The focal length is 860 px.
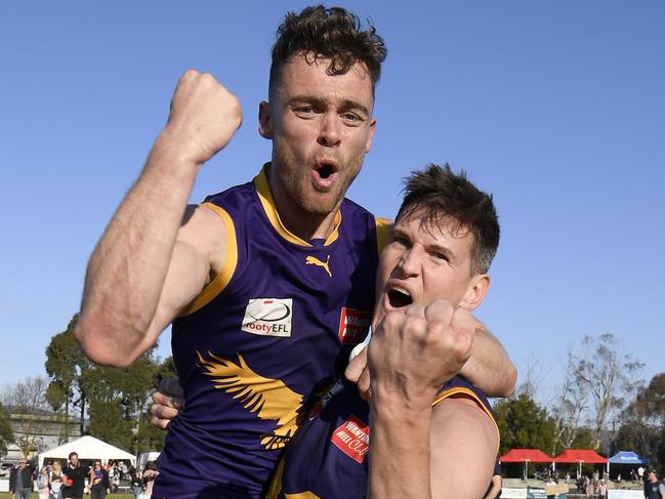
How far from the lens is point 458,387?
3.65m

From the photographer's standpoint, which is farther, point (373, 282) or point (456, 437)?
point (373, 282)

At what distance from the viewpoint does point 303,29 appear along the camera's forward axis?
4.12m

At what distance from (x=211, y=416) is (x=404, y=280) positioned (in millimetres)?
1194

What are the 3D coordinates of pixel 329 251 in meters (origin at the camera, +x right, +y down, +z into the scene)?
(-0.02, 0.01, 4.40)

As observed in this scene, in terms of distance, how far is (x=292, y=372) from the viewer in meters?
4.21

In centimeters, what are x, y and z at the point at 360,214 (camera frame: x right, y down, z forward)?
(16, -20, 485)

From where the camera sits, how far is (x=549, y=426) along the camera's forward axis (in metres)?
60.7

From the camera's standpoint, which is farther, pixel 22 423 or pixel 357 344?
pixel 22 423

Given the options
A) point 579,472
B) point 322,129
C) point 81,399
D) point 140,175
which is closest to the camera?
point 140,175

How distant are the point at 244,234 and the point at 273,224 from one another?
9.3 inches

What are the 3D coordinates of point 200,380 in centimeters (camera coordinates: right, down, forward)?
(-65, 65, 423)

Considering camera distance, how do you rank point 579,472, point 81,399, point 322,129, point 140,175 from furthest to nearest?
1. point 81,399
2. point 579,472
3. point 322,129
4. point 140,175

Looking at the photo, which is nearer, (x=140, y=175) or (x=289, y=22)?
(x=140, y=175)

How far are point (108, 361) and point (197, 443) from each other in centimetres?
158

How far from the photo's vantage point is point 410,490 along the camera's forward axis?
2.45 meters

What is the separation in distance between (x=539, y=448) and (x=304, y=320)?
58751mm

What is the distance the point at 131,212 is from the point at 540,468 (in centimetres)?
6756

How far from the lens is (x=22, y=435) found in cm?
7319

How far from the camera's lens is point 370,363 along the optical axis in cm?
240

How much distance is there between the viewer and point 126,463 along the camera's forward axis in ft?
236

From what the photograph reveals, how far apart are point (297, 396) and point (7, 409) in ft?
259

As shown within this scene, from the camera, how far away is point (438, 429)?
328cm
